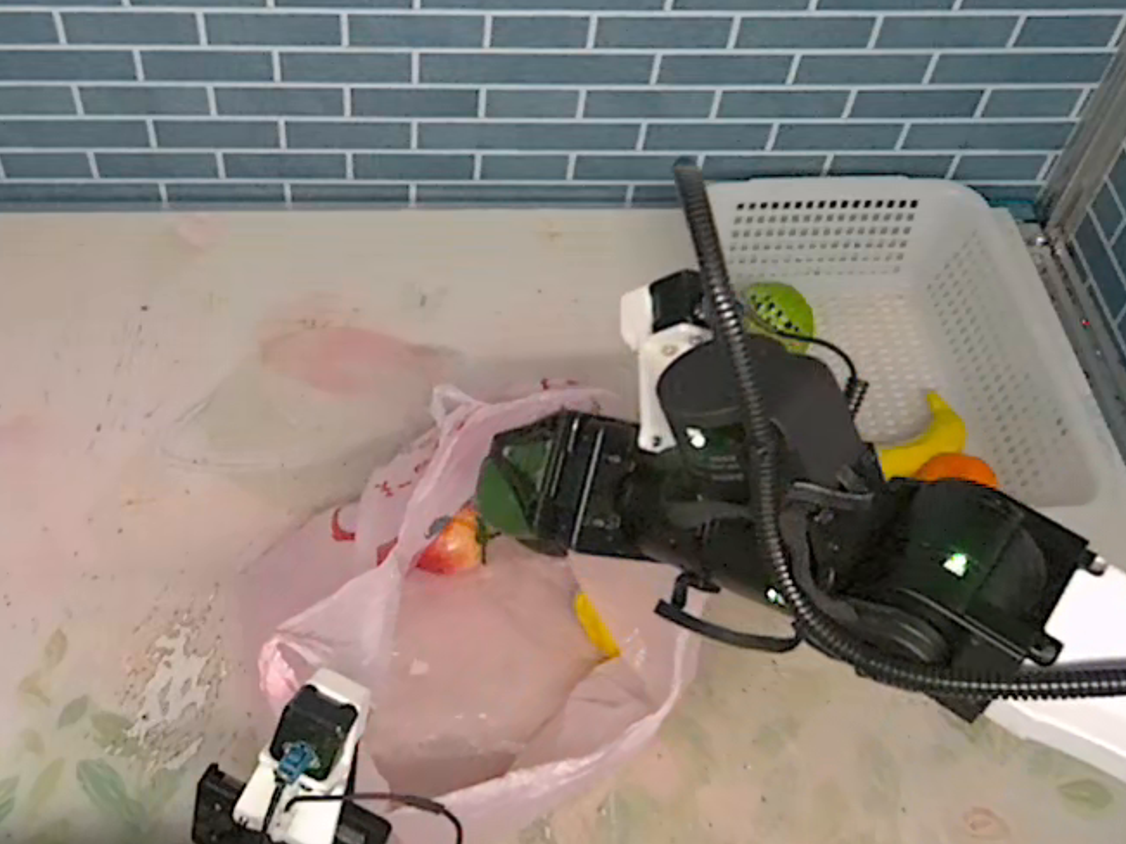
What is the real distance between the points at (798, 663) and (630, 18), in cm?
54.9
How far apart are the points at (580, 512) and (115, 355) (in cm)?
62.0
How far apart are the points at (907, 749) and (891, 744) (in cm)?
1.1
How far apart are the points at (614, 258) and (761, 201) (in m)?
0.18
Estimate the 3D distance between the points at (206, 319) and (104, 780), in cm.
42.6
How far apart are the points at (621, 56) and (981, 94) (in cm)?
34.6
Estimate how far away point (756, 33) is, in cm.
111.9
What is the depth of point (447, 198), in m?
1.26
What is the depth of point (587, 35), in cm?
112.3
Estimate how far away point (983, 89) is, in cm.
117.6
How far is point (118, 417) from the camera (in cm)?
108.2
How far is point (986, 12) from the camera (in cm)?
110.3
